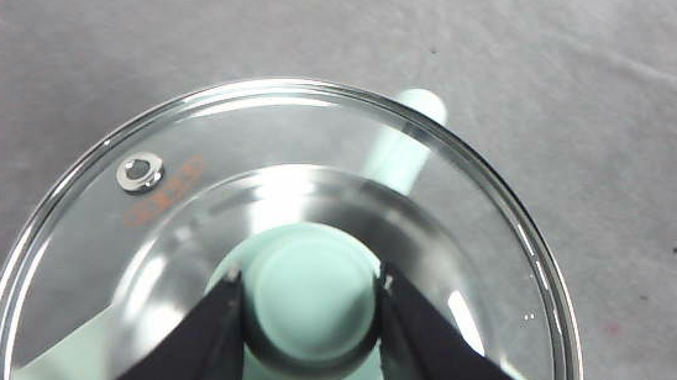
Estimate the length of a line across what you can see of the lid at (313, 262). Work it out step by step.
Actual span ≈ 15.6 cm
Endpoints: (9, 257), (556, 266)
Span in pixels = √((556 - 9)² + (266 - 257)²) = 547 px
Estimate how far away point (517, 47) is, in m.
0.505
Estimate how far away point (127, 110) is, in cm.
43.1
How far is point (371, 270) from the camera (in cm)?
11.2
